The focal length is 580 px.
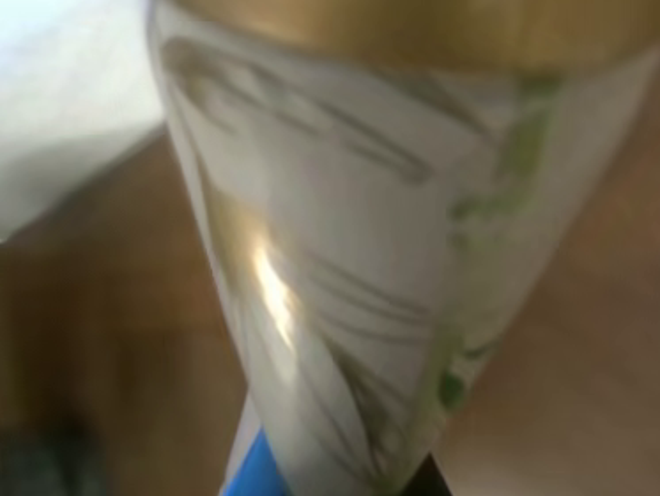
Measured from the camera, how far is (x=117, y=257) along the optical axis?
0.487 m

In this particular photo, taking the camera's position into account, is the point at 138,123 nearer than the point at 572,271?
No

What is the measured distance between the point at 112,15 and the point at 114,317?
292mm

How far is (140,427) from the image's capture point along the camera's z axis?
1.623 ft

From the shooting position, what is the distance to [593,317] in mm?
206

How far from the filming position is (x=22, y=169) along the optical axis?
521mm

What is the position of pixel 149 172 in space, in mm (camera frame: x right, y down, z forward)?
(-135, -57, 427)

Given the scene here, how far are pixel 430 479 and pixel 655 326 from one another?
0.515 feet

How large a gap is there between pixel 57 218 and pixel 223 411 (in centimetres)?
30.7

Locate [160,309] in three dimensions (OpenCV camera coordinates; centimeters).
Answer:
(-13.0, 4.6, 44.2)

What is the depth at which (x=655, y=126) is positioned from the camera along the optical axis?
0.602 feet

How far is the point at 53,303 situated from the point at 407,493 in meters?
0.628

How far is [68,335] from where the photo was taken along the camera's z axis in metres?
0.594

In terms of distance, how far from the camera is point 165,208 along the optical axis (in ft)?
1.366

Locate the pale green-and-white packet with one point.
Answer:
(360, 282)

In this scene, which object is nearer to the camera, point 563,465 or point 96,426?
point 563,465

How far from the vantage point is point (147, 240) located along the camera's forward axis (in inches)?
17.43

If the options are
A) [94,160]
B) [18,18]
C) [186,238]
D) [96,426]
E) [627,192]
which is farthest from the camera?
[96,426]
